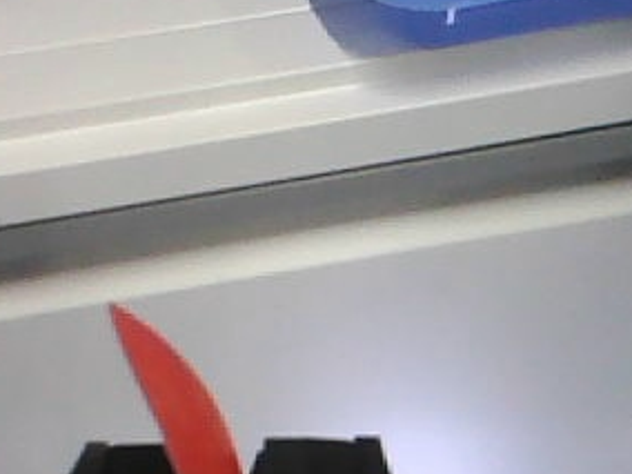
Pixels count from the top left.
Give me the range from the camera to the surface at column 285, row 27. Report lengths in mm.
490 millimetres.
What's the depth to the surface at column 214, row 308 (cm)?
48.5 centimetres.
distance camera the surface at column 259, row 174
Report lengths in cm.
45.7 centimetres.
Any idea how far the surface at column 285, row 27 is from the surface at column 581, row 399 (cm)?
24.5 centimetres.
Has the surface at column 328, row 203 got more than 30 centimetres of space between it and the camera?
Yes.
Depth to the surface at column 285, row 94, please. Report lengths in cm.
46.0 centimetres.
